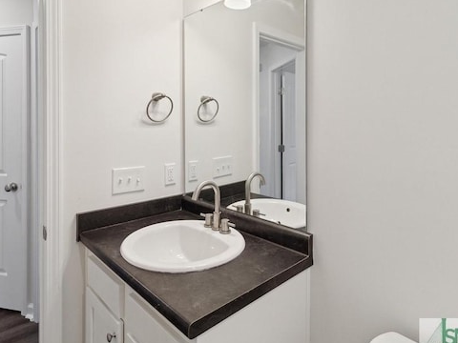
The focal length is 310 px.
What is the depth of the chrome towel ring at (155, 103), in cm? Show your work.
Edge pixels: (159, 92), (159, 123)
Actual size ≈ 16.1 cm
Apparent size = 123 − 92 = 31 px
Depth = focal length × actual size ÷ apparent size = 310 × 16.1 ÷ 31 = 161.0 cm
